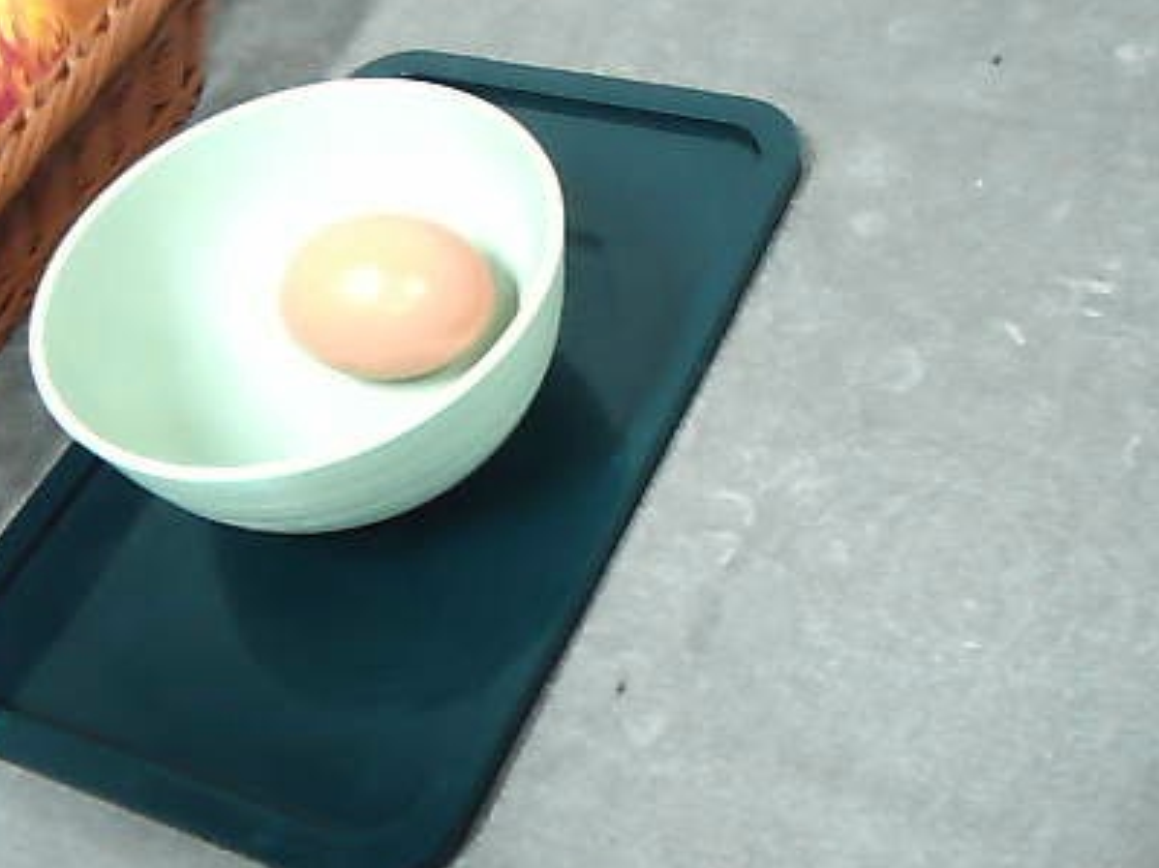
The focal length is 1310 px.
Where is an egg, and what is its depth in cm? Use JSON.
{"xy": [387, 297], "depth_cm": 33.6}
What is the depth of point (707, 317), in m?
0.365
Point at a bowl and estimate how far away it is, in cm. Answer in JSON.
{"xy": [167, 364], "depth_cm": 34.8}
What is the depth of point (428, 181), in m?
0.354
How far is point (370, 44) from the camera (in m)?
0.467
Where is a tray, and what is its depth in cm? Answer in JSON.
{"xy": [309, 703], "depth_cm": 32.4}
